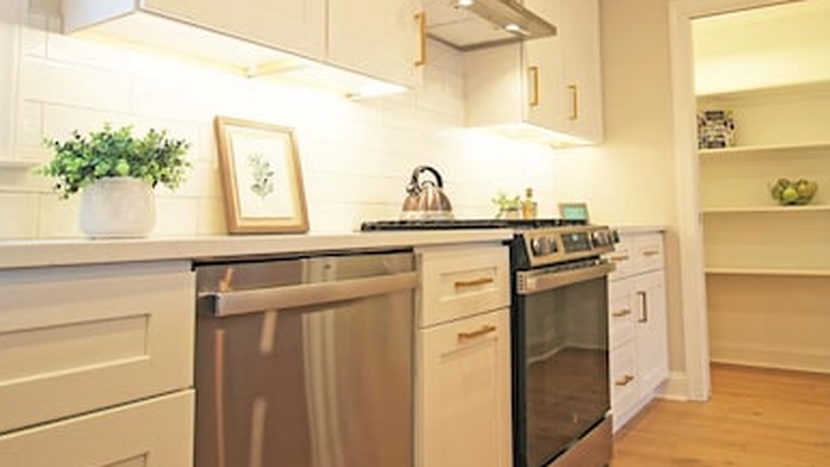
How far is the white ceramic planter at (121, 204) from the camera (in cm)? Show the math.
Opposite edges: (78, 207), (155, 207)
Physical size ≈ 15.7 cm
Apparent size = 155 − 78 = 77 px
Focal length ≈ 620 px
Distance from the camera = focal length × physical size / apparent size = 620 × 15.7 / 77 = 126.4 cm
